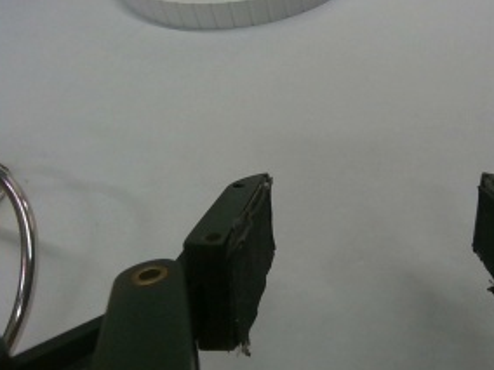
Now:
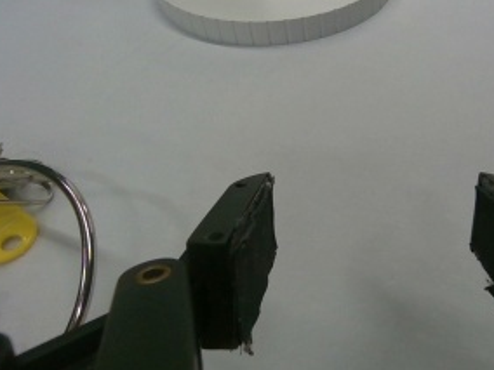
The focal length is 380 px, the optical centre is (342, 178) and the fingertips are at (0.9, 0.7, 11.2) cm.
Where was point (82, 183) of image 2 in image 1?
[36, 179]
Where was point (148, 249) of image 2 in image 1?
[106, 243]
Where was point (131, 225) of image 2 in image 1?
[88, 219]
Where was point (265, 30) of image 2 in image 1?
[228, 12]
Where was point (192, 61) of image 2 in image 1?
[153, 48]
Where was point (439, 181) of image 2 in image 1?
[422, 169]
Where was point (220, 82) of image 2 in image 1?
[183, 69]
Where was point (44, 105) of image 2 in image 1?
out of view
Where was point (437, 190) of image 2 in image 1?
[421, 178]
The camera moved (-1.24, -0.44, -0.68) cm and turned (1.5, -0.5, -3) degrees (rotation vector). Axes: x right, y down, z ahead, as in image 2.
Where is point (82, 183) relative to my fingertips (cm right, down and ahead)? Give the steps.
Match in image 1: (36, 179)
Lens distortion: small
With the camera's turn undone = (36, 179) rotated by (-1.5, 0.5, 3) degrees = (42, 173)
Parallax in x = 42 - 82 = -40 px
Pixels from centre = 42 - 342 = -300 px
Depth = (focal length × move right - pixels from centre × move ahead) / parallax = (380 × (-1.24) - (-300) × (-0.68)) / (-40) = (-471.2 - 204) / (-40) = -675.2 / (-40) = 16.9 cm
Right of the camera = (x - centre x) × depth / focal length = (82 - 342) × 16.9 / 380 = -11.6 cm
Down from the camera = (y - centre y) × depth / focal length = (183 - 178) × 16.9 / 380 = 0.2 cm
From the fingertips = (right, down, depth) - fingertips = (-11.6, 0.2, 16.9) - (0.9, 0.7, 11.2) = (-12.5, -0.5, 5.7) cm
Is that point where the fingertips would close? no
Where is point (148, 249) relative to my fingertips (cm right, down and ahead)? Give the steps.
Match in image 1: (106, 243)
Lens distortion: small
With the camera's turn undone = (106, 243) rotated by (-1.5, 0.5, 3) degrees = (106, 241)
Parallax in x = 106 - 148 = -42 px
Pixels from centre = 106 - 342 = -236 px
Depth = (focal length × move right - pixels from centre × move ahead) / parallax = (380 × (-1.24) - (-236) × (-0.68)) / (-42) = (-471.2 - 160.48) / (-42) = -631.68 / (-42) = 15.0 cm
Right of the camera = (x - centre x) × depth / focal length = (148 - 342) × 15.0 / 380 = -7.7 cm
Down from the camera = (y - centre y) × depth / focal length = (249 - 178) × 15.0 / 380 = 2.8 cm
From the fingertips = (right, down, depth) - fingertips = (-7.7, 2.8, 15.0) - (0.9, 0.7, 11.2) = (-8.6, 2.1, 3.8) cm
Is that point where the fingertips would close? no
